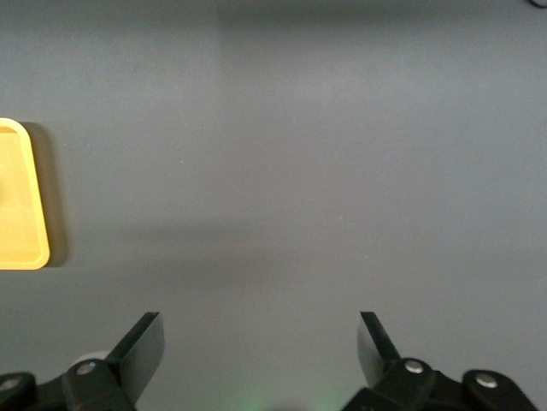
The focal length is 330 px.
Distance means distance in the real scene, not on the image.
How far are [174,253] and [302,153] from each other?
292 millimetres

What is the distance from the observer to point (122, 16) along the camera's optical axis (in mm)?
520

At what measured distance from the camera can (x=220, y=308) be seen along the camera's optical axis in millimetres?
626

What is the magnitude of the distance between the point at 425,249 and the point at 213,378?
1.575ft

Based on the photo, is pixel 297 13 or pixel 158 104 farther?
pixel 158 104

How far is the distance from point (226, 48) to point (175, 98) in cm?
11.5

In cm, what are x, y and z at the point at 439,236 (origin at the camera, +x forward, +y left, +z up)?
(58.0, -28.9, -5.3)

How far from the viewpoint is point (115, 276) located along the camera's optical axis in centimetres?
61.9

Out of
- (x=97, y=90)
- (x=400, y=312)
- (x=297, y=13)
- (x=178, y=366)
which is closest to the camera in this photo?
(x=297, y=13)

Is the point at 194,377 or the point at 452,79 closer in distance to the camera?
the point at 452,79

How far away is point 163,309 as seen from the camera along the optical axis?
0.630 m

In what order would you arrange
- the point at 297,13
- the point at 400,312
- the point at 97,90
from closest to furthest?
the point at 297,13
the point at 97,90
the point at 400,312

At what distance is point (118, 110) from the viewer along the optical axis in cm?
55.2

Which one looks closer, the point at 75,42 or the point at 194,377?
the point at 75,42

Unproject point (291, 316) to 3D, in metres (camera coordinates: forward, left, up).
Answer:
(0.624, -0.031, -0.207)

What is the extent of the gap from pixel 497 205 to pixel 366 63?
0.329 meters

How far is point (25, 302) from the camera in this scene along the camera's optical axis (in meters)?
0.638

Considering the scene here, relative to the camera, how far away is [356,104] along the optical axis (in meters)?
0.537

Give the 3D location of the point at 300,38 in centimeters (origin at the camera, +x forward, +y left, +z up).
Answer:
(51.8, -3.9, 26.4)

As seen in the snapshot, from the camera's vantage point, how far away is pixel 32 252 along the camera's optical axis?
61.1 cm

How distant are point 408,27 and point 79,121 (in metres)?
0.557

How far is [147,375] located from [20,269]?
62.3cm

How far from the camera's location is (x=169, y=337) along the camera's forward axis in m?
0.644
